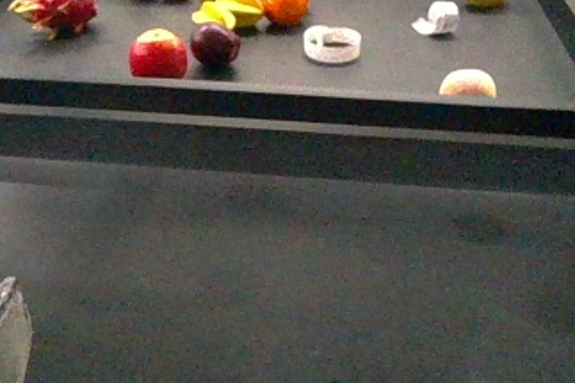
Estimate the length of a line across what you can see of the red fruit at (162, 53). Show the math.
True span ~ 8.9 cm
Edges: (129, 53), (186, 53)
Apparent span = 186 - 129 = 57 px
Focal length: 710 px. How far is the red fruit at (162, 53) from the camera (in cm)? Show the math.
Depth = focal length * true span / apparent span = 710 * 8.9 / 57 = 110.9 cm
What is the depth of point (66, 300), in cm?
72.1
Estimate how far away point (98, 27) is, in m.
1.334
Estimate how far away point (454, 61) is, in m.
1.189
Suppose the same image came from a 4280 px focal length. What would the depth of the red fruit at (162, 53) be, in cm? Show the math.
Depth = focal length * true span / apparent span = 4280 * 8.9 / 57 = 668.3 cm
